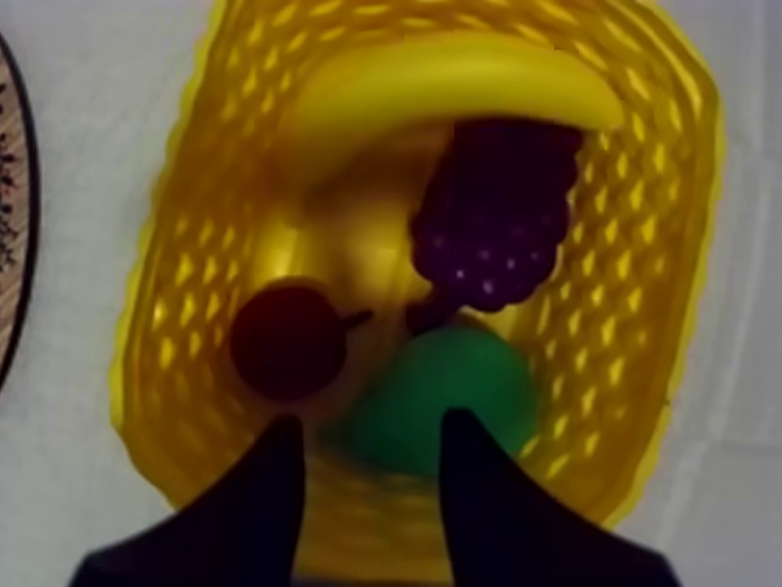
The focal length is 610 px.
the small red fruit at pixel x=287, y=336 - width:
5 centimeters.
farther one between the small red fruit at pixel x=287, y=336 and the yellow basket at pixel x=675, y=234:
The small red fruit.
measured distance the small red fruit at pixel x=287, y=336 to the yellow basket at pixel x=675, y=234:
16 centimeters.
